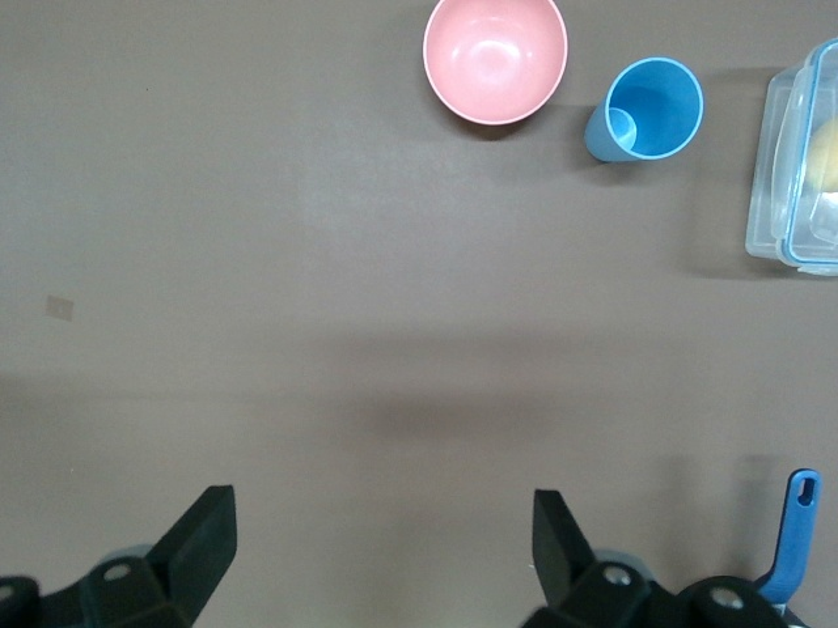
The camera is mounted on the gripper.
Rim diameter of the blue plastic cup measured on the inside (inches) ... 3.0
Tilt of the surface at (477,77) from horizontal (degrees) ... 7
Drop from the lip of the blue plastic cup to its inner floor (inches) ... 3.9
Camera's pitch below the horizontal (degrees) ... 82
